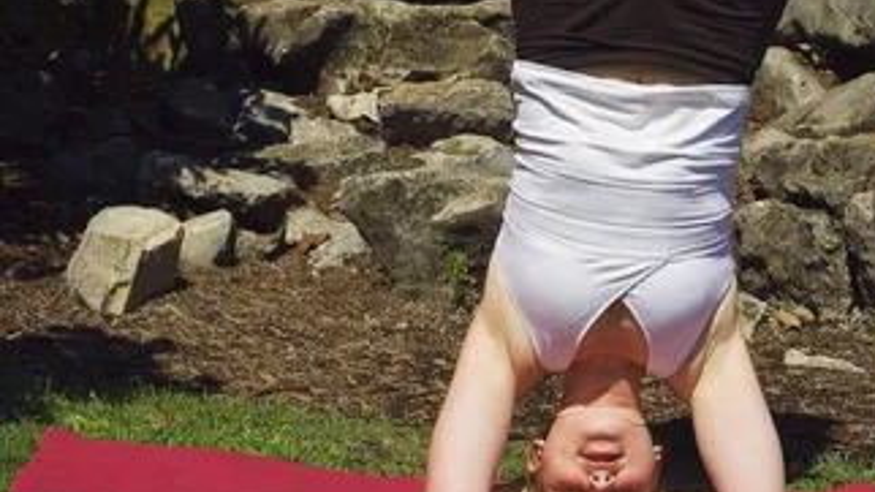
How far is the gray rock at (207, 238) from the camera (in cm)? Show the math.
Edge pixels: (206, 212), (206, 270)
Real span ≈ 21.2 cm
Apparent span = 270 − 212 = 58 px
Focal length ≈ 2250 px
Depth = focal length × real span ÷ apparent span = 2250 × 21.2 ÷ 58 = 822.4 cm
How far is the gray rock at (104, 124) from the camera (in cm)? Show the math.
Edge pixels: (68, 127), (131, 120)
Real span ≈ 27.5 cm
Apparent span = √((131 − 68)² + (127 − 120)²) = 63 px
Depth = focal length × real span ÷ apparent span = 2250 × 27.5 ÷ 63 = 982.1 cm
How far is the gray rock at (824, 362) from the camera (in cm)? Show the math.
Edge pixels: (783, 362), (864, 370)
Real span ≈ 26.7 cm
Apparent span = √((864 − 783)² + (370 − 362)²) = 81 px
Depth = focal length × real span ÷ apparent span = 2250 × 26.7 ÷ 81 = 741.7 cm
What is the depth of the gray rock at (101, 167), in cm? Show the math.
Edge pixels: (48, 175), (141, 163)
Real span ≈ 37.4 cm
Apparent span = √((141 − 48)² + (175 − 163)²) = 94 px
Depth = focal length × real span ÷ apparent span = 2250 × 37.4 ÷ 94 = 895.2 cm
